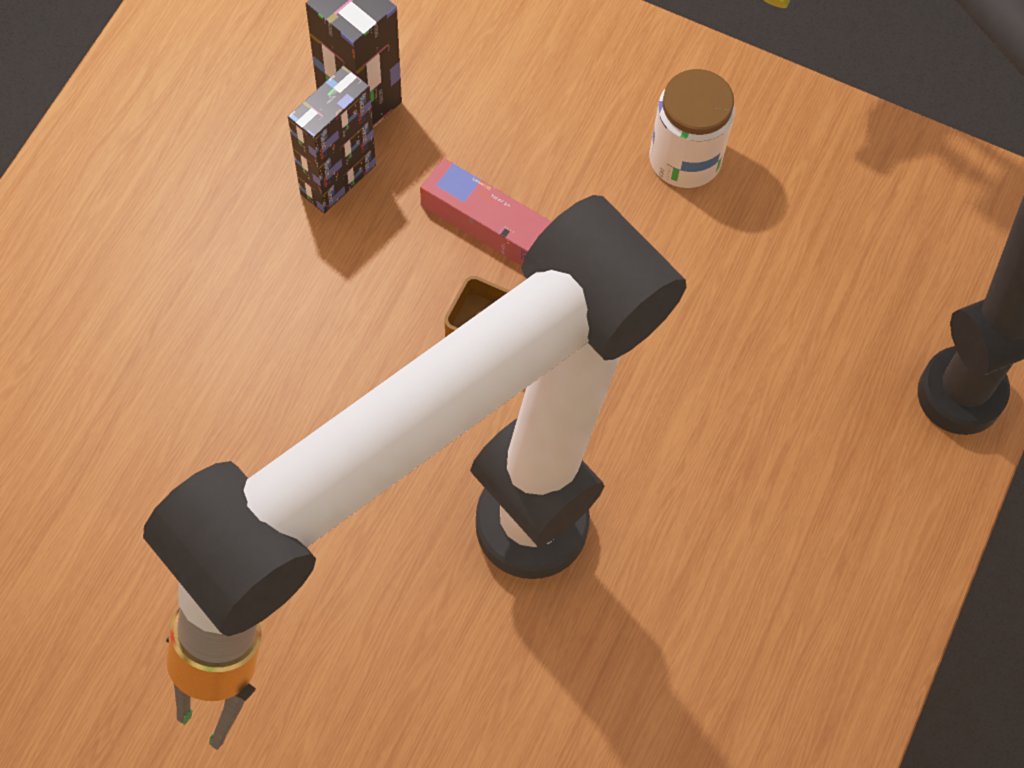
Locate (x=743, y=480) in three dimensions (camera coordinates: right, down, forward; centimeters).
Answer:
(24.6, 10.2, 191.1)

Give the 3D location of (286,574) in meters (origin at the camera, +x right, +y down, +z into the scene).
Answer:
(-0.168, 0.142, 1.339)

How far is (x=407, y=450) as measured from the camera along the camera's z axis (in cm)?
136.2

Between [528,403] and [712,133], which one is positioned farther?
[712,133]

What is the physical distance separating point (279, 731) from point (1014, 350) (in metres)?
0.82

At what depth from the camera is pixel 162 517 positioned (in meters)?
1.33

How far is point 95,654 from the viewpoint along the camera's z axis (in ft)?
5.96

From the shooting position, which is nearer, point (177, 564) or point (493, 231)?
point (177, 564)

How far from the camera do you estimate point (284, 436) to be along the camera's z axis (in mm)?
1916

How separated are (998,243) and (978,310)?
286mm

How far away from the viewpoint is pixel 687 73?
1960mm

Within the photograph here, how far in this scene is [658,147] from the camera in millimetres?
2006

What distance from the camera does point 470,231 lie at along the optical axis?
2.01 m

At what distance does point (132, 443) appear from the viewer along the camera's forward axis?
190.8cm

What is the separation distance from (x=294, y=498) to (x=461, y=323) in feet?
2.16

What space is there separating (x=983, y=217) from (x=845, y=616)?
1.666 feet
